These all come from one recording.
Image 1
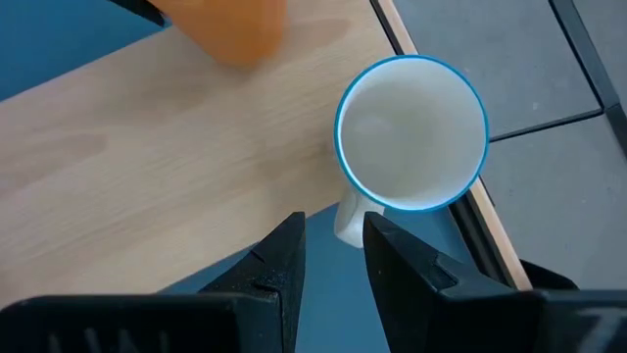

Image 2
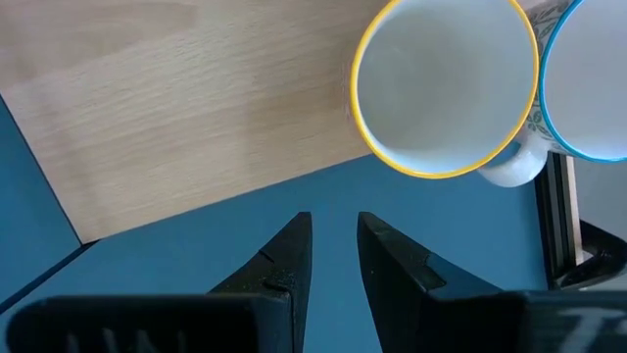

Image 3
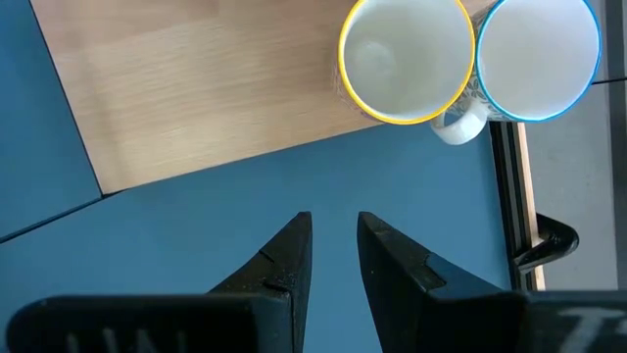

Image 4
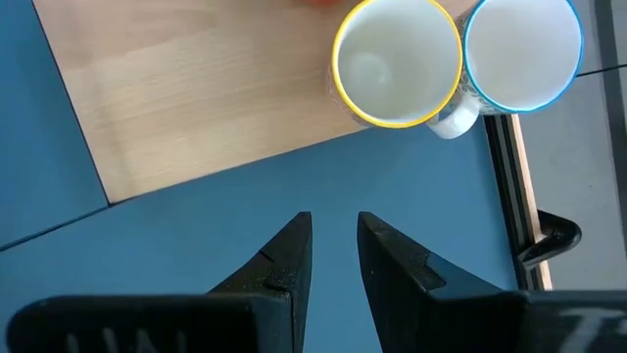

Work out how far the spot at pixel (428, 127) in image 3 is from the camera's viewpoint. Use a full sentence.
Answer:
From where the picture was taken, the spot at pixel (428, 127) in image 3 is about 35.8 cm away.
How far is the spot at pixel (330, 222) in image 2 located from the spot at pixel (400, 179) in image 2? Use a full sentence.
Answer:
The spot at pixel (400, 179) in image 2 lies at a distance from the spot at pixel (330, 222) in image 2 of about 7.9 cm.
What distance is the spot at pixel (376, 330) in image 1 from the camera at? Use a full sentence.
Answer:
The camera sees the spot at pixel (376, 330) in image 1 at a depth of 32.1 cm.
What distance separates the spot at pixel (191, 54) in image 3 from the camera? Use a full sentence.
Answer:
The spot at pixel (191, 54) in image 3 has a depth from the camera of 27.7 cm.
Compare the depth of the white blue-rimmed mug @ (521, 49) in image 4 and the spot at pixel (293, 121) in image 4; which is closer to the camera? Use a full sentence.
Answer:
For the white blue-rimmed mug @ (521, 49) in image 4 versus the spot at pixel (293, 121) in image 4, closer to the camera is the white blue-rimmed mug @ (521, 49) in image 4.
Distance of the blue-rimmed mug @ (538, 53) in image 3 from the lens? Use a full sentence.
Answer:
The distance between the lens and the blue-rimmed mug @ (538, 53) in image 3 is 20.8 cm.
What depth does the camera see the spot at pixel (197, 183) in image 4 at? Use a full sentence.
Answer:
From the lens, the spot at pixel (197, 183) in image 4 is about 34.6 cm away.
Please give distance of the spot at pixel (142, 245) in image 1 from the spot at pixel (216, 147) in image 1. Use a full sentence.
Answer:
The spot at pixel (216, 147) in image 1 lies at a distance from the spot at pixel (142, 245) in image 1 of about 10.3 cm.
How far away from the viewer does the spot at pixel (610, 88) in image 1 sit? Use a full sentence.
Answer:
The z-distance from the camera to the spot at pixel (610, 88) in image 1 is 124.9 cm.
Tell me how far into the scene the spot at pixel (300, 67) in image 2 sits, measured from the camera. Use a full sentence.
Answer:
Seen from the camera, the spot at pixel (300, 67) in image 2 lies at a depth of 23.3 cm.
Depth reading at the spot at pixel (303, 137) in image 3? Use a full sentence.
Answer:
Relative to the camera, the spot at pixel (303, 137) in image 3 sits at a depth of 30.0 cm.
